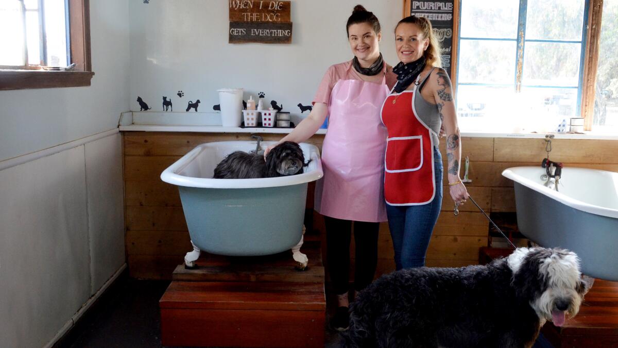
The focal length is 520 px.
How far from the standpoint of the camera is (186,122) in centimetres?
351

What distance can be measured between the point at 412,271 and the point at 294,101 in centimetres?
193

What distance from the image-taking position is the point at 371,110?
2.51 m

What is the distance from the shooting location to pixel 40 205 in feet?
7.32

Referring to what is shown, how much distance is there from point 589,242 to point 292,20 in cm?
218

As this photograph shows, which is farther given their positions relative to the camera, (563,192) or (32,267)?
(563,192)

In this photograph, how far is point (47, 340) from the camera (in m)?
2.31

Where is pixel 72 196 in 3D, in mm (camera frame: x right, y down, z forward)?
(-1163, 109, 2568)

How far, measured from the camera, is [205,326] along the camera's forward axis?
229 cm

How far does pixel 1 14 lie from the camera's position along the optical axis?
209 centimetres

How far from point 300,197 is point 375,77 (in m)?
0.69

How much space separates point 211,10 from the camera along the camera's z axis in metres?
3.41

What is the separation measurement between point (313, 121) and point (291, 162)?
0.95 feet

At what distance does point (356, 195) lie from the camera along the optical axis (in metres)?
2.54

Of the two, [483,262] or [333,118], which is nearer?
[333,118]

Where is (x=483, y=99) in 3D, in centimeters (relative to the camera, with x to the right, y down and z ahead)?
(120, -51, 359)

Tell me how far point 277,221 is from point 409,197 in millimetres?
608

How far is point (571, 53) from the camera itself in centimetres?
354

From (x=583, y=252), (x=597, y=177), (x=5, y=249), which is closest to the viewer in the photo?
(x=5, y=249)

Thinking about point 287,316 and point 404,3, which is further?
point 404,3

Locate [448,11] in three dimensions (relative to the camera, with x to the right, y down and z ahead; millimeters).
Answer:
(913, -1063, 3416)

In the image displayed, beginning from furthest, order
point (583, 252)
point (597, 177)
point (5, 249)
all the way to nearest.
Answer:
point (597, 177), point (583, 252), point (5, 249)

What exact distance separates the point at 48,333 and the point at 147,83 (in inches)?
68.9
